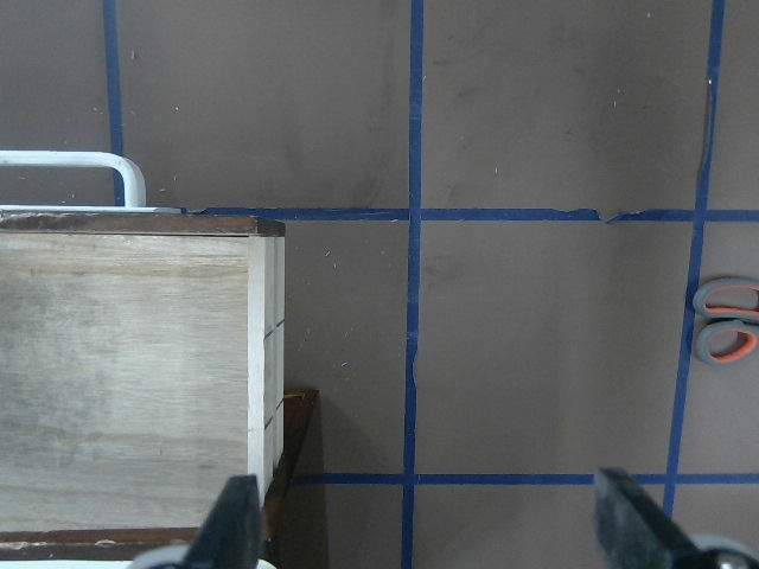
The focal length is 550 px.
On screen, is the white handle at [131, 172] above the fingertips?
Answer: yes
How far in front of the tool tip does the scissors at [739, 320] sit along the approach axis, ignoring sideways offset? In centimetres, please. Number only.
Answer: 31.2
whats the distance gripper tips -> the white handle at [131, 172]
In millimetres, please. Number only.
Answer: 243
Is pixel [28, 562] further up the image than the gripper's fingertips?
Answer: no
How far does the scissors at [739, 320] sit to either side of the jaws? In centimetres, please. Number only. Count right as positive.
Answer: 29.0
